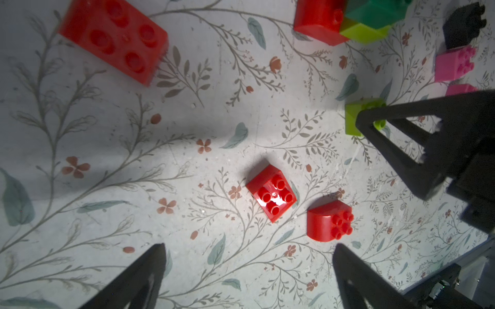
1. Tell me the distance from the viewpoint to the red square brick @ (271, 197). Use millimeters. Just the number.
148
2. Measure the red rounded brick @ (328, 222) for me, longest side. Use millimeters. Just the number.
54
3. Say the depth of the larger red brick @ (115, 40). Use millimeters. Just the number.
92
